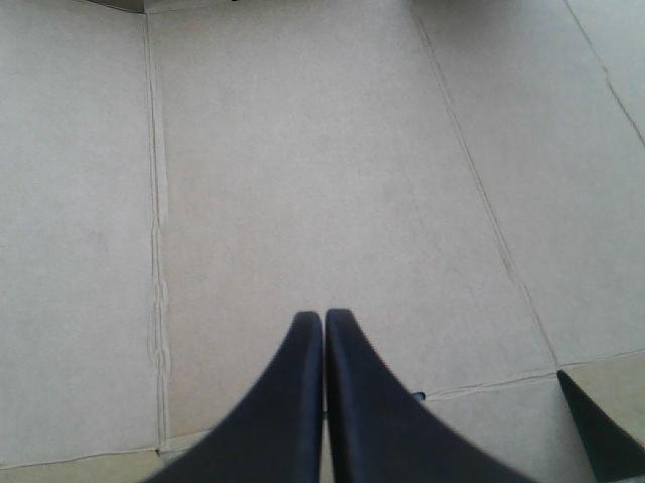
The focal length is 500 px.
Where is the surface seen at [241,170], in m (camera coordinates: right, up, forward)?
(-0.044, 0.026, 0.280)

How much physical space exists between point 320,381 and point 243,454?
0.031 m

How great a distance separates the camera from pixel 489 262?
0.815 feet

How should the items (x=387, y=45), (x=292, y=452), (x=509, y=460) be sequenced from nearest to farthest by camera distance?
(x=292, y=452)
(x=509, y=460)
(x=387, y=45)

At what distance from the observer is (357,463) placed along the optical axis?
0.201 ft

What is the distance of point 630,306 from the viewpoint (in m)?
0.235

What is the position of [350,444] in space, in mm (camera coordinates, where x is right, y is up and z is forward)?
(4, -30, 65)

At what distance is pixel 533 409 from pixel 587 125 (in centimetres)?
15.8

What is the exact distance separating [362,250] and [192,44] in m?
0.178

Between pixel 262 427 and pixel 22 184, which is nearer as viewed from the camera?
pixel 262 427

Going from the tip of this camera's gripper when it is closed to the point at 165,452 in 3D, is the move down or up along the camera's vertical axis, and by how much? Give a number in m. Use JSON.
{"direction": "down", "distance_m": 0.072}

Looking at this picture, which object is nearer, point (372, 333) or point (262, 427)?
point (262, 427)

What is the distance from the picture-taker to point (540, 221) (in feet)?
0.840

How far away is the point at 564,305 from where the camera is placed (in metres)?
0.237

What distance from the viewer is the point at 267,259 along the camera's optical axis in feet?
0.840

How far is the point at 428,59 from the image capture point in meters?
0.307

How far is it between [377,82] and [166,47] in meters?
0.138

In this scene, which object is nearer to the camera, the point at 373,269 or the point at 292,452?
the point at 292,452

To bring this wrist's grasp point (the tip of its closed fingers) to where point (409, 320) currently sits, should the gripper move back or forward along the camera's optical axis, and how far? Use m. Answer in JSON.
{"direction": "forward", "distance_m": 0.118}

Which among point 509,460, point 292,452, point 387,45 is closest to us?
point 292,452

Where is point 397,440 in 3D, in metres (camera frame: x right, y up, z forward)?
(0.010, -0.030, 0.067)

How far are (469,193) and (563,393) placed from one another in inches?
4.11

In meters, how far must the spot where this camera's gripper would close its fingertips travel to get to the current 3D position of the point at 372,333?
0.121

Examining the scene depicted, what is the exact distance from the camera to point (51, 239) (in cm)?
26.7

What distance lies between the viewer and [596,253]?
247 mm

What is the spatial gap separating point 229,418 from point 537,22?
1.052 ft

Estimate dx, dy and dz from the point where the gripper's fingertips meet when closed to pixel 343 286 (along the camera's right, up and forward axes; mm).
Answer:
(11, -3, 127)
